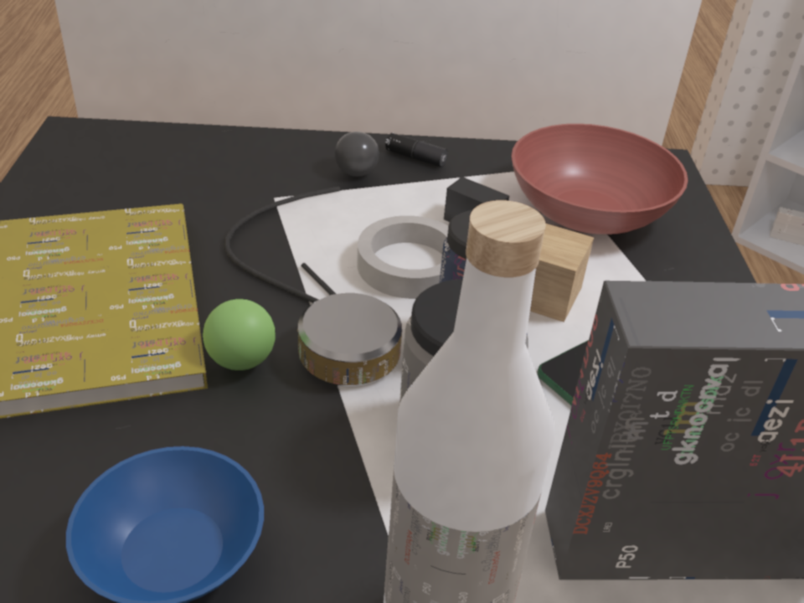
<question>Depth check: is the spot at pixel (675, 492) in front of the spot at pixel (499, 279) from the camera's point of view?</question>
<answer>no</answer>
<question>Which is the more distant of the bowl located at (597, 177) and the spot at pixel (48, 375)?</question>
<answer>The bowl located at (597, 177) is the more distant one.</answer>
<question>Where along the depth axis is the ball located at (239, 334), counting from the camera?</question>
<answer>Around 0.659 m.</answer>
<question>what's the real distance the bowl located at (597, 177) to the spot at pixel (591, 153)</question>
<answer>About 0.028 m.</answer>
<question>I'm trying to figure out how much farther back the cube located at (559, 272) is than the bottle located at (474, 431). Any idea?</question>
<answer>Close to 0.361 m.</answer>
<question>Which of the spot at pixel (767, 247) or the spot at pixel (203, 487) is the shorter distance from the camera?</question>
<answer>It looks like the spot at pixel (203, 487) is nearer.</answer>
